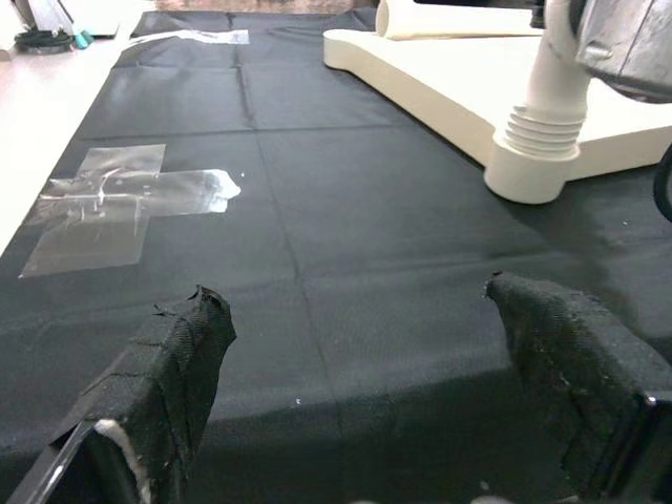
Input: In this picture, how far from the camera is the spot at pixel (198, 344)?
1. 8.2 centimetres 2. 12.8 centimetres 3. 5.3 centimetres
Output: 1. 8.2 centimetres
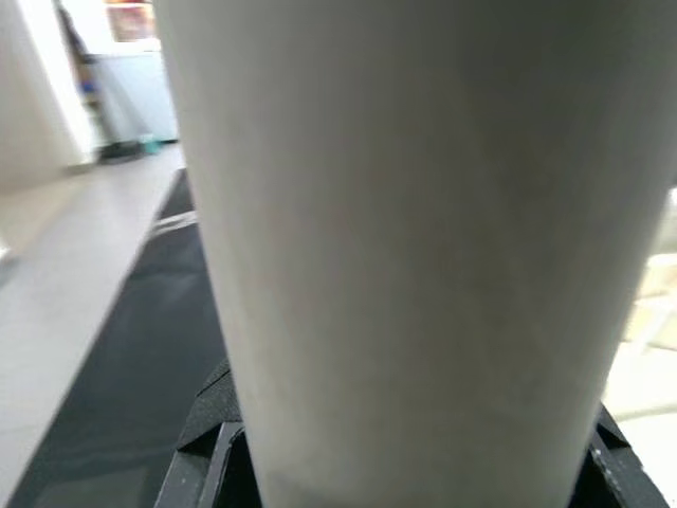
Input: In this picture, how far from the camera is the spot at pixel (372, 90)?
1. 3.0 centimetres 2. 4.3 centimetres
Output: 2. 4.3 centimetres
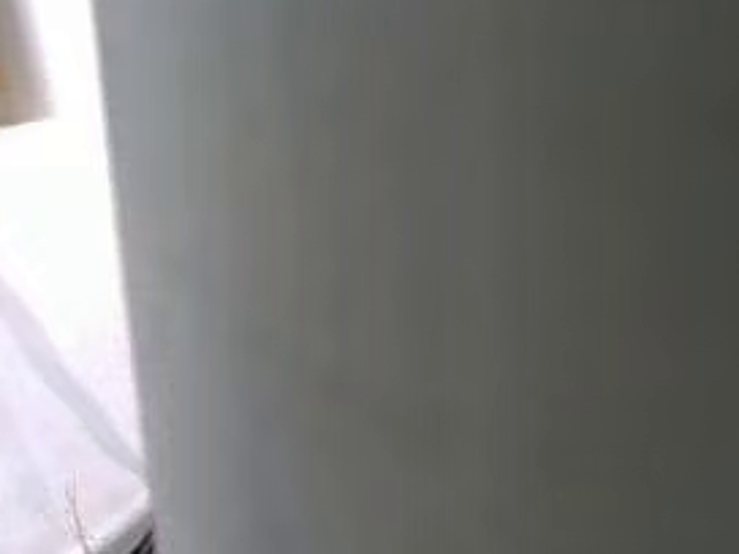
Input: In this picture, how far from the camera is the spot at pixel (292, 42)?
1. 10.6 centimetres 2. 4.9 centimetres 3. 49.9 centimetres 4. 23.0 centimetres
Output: 2. 4.9 centimetres
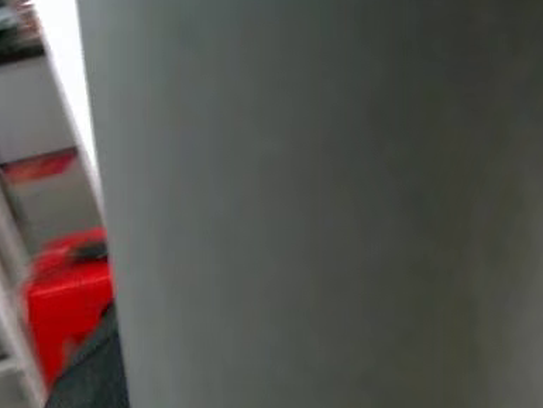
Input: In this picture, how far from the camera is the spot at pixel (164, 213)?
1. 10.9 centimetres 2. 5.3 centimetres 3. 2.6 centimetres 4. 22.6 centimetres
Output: 2. 5.3 centimetres
